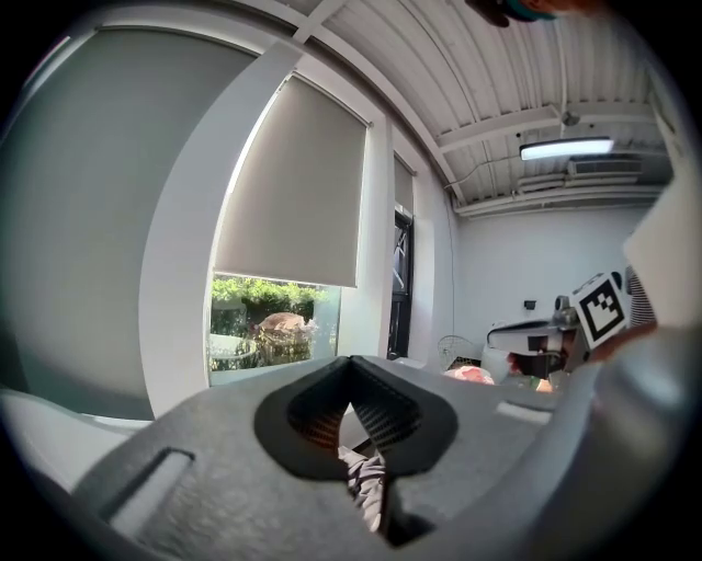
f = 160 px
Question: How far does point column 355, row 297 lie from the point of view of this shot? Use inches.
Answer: 41.8 in

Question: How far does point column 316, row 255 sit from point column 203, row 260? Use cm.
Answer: 53.0 cm

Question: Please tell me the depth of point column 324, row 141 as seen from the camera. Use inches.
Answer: 34.7 in

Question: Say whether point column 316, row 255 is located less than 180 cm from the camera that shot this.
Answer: Yes

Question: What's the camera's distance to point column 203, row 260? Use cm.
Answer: 39.8 cm

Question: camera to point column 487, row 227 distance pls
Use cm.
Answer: 227.9 cm

